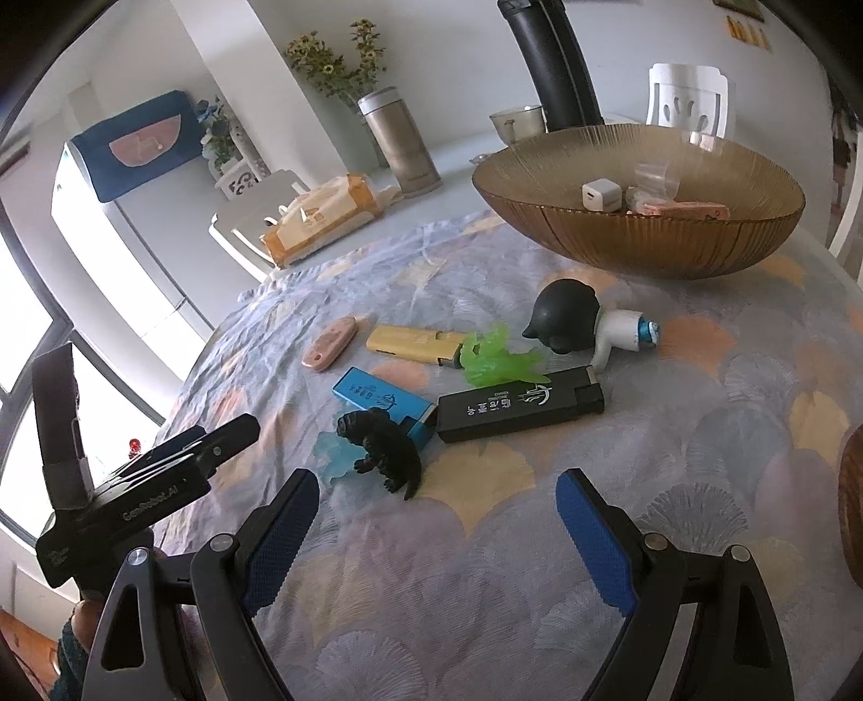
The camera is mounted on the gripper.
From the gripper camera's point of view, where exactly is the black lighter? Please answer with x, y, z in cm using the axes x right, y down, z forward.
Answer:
(4.0, 1.0, 15.3)
